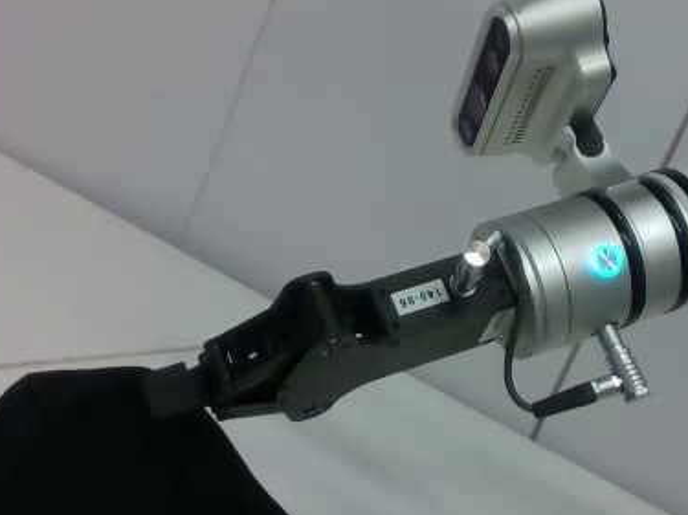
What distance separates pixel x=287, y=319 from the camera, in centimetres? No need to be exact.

Pixel x=287, y=319 sits about 42 centimetres away.

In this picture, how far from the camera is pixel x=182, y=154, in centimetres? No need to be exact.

It's about 101 centimetres away.

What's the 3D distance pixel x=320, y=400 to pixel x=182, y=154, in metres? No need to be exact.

About 0.59 metres apart.

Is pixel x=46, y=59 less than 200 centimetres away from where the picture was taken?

yes

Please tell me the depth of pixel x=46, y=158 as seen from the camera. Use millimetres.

Estimated at 1069 millimetres.

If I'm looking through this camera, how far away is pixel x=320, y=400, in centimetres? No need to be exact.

46 centimetres from the camera.

